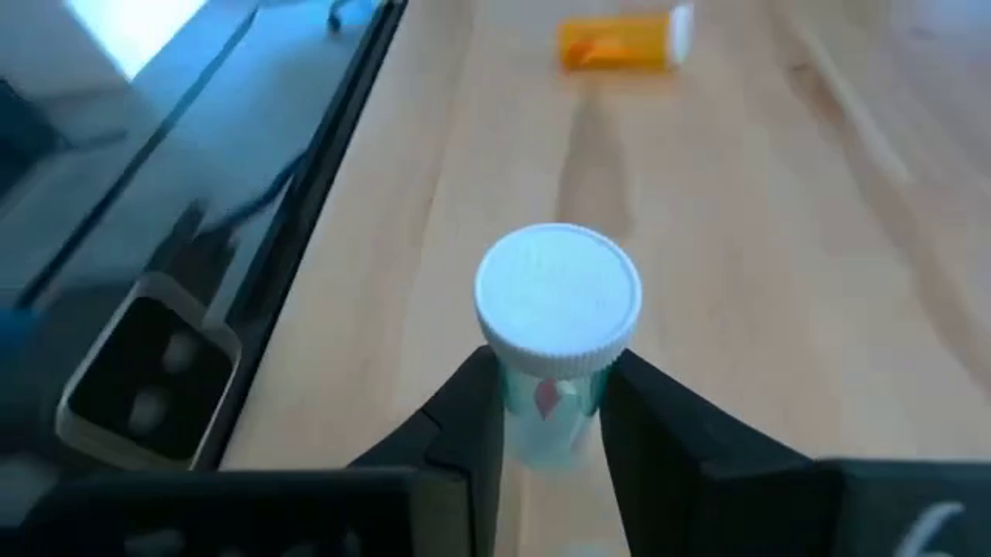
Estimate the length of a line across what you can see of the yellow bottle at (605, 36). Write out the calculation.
Physical size ≈ 6.4 cm
Edge pixels: (559, 36), (691, 36)
Size in pixels = 691 - 559 = 132 px
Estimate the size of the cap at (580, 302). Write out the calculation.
Physical size ≈ 2.6 cm
Edge pixels: (474, 292), (640, 309)
Size in pixels = √((640 - 474)² + (309 - 292)²) = 167 px
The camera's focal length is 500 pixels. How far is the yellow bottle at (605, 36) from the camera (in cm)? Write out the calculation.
Distance from the camera = focal length × physical size / size in pixels = 500 × 6.4 / 132 = 24.2 cm
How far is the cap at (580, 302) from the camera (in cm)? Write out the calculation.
Distance from the camera = focal length × physical size / size in pixels = 500 × 2.6 / 167 = 7.8 cm
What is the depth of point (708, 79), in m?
0.240
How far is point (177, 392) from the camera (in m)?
0.139
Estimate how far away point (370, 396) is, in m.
0.160
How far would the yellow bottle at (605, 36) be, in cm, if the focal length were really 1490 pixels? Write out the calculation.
Distance from the camera = focal length × physical size / size in pixels = 1490 × 6.4 / 132 = 72.2 cm
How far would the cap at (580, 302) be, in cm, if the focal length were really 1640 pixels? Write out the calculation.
Distance from the camera = focal length × physical size / size in pixels = 1640 × 2.6 / 167 = 25.5 cm
